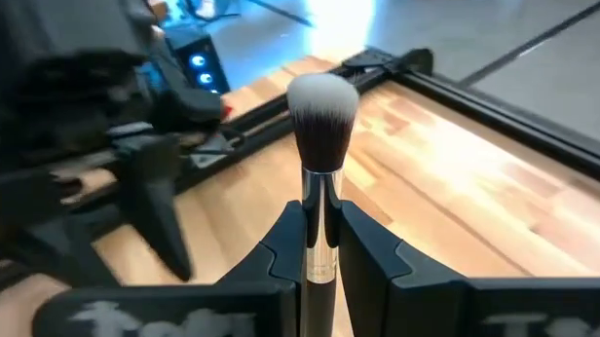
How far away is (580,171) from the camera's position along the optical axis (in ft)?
1.081

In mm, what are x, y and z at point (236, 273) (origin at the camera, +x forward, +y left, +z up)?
(61, 12, -20)

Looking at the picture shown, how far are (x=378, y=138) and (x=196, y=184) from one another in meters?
0.254

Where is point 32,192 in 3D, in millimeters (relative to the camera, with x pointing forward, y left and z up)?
(126, 109, -10)

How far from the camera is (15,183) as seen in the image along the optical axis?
12.1cm

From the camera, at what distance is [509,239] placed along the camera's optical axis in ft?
0.970

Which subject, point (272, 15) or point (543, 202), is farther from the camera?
point (272, 15)

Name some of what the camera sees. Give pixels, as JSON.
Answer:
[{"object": "silvery band", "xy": [318, 202]}]

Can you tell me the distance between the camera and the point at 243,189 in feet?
1.334

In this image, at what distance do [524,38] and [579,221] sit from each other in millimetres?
2354

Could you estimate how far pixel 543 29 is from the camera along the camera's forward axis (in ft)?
6.938

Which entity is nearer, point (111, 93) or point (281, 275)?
point (281, 275)

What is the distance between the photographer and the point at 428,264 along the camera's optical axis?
65 millimetres

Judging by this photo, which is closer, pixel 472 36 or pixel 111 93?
pixel 111 93

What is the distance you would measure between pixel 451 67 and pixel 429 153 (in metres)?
1.929

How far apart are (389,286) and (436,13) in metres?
3.095

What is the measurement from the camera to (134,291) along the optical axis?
0.035m

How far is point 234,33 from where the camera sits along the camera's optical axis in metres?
3.159
